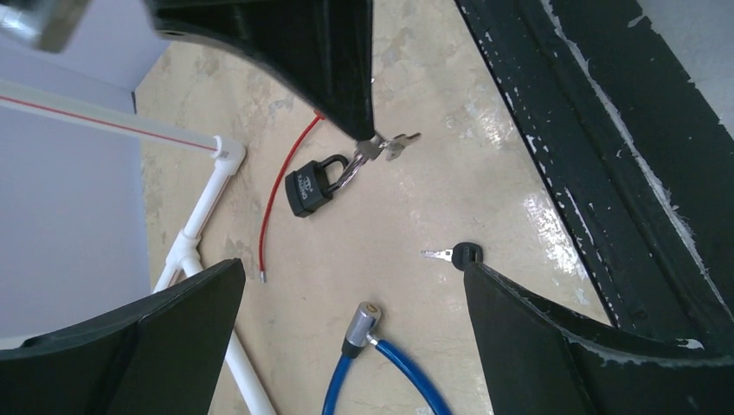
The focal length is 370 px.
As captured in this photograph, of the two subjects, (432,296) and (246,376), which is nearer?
(432,296)

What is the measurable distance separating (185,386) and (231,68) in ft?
2.027

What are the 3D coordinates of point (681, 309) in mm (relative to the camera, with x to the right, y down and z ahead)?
(205, 65, 244)

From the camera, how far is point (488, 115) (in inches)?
13.52

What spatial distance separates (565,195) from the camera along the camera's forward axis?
294 mm

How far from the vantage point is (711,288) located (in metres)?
0.235

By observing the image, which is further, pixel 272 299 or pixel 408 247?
pixel 272 299

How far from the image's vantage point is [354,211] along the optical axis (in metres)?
0.425

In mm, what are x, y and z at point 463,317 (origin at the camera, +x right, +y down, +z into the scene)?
(82, 97, 336)

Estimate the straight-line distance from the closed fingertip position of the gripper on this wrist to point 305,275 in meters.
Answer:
0.326

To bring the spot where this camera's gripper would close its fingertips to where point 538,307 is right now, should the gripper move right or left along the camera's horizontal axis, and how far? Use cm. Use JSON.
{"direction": "right", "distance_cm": 5.2}

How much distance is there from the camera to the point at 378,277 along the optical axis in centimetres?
39.5

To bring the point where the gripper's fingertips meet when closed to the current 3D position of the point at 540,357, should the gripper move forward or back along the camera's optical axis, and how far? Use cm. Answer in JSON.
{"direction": "back", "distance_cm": 6.4}

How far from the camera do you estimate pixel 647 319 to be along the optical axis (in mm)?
255

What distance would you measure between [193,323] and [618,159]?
0.972 feet

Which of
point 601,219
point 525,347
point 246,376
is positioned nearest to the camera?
point 525,347

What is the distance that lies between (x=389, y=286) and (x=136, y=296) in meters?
0.580

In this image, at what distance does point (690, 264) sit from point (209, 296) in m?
0.291

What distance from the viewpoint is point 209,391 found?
11.8 centimetres

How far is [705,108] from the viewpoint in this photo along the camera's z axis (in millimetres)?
246

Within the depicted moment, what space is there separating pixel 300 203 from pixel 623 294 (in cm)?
32.6

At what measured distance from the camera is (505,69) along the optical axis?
33.6 centimetres

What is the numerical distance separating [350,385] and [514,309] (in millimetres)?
348

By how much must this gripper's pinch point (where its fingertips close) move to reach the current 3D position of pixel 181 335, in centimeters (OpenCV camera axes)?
(-4.4, 0.9, -4.8)

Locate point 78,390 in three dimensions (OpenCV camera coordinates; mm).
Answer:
(-52, 32, 65)

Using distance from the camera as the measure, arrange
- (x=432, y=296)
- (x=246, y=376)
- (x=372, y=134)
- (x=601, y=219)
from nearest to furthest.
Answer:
(x=372, y=134)
(x=601, y=219)
(x=432, y=296)
(x=246, y=376)

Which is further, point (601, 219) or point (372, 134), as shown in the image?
point (601, 219)
